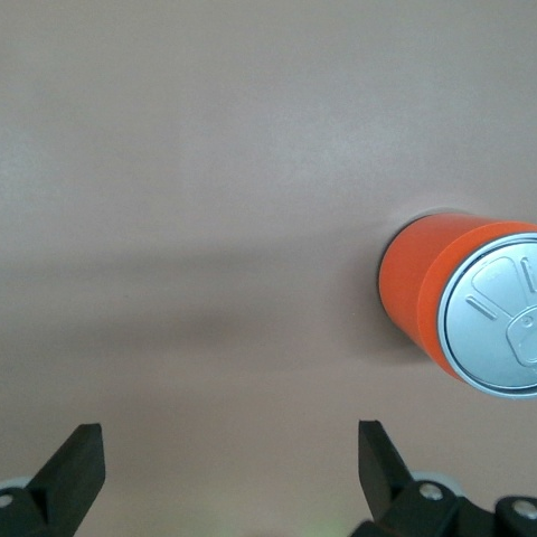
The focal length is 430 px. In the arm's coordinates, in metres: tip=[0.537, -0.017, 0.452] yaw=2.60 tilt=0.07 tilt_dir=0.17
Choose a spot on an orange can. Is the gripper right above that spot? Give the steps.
Orange can: at (492, 313)
Spot straight below the gripper: (267, 259)
Error right in the picture: about 0.222 m
Error up in the picture: about -0.026 m
Picture right, in the arm's axes = (cos(yaw), sin(yaw)) = (cos(2.60), sin(2.60)) = (-0.857, 0.516)
Picture up, in the arm's axes = (-sin(yaw), cos(yaw)) = (-0.516, -0.857)
Move = error right * picture right + error up * picture up = 0.222 * (-0.857, 0.516) + (-0.026) * (-0.516, -0.857) = (-0.177, 0.137) m
New position = tip + move = (0.537, -0.017) + (-0.177, 0.137) = (0.360, 0.120) m
Length of the move = sqrt((-0.177)^2 + 0.137^2) = 0.224 m
Lined up (within 0.02 m)? 0.224 >= 0.02, so no
